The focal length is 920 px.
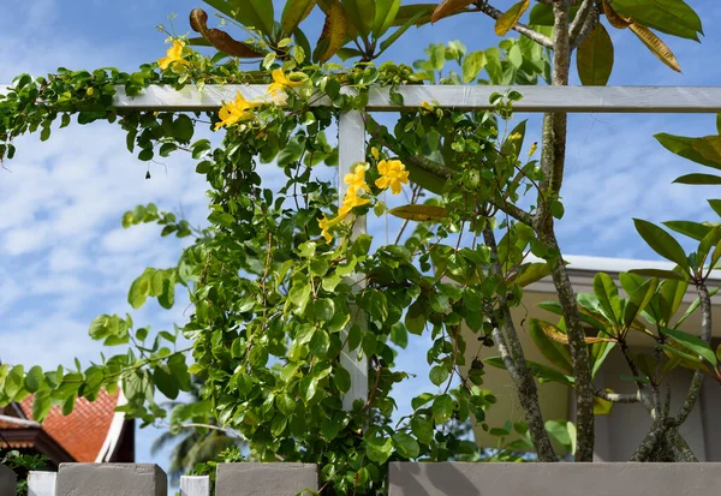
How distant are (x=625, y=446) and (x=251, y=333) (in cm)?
366

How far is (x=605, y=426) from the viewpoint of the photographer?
507 centimetres

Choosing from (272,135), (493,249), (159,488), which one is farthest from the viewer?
(493,249)

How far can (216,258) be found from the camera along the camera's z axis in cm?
213

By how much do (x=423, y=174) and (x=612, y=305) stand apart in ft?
2.12

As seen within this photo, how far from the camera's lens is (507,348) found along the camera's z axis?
2574 mm

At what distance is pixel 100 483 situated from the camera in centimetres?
173

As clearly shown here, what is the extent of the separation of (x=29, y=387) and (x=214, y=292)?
49 centimetres

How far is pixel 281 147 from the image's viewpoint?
2072 millimetres

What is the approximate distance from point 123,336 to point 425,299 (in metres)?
0.90

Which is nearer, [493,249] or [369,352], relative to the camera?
[369,352]

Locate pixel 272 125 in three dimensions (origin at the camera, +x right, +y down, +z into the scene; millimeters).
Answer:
(-198, -275, 2064)

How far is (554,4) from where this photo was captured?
2.40m

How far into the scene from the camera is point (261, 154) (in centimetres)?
215

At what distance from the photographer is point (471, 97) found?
2131 mm

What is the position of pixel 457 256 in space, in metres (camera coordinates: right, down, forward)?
(0.20, 0.02, 1.92)

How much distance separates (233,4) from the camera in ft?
7.43

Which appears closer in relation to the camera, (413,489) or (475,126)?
(413,489)

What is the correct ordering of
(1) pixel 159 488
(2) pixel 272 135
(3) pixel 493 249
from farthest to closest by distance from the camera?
(3) pixel 493 249 → (2) pixel 272 135 → (1) pixel 159 488

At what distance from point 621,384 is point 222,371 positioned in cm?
361

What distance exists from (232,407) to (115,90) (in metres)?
0.81

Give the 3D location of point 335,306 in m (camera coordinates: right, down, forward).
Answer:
(-0.05, 0.12, 1.82)
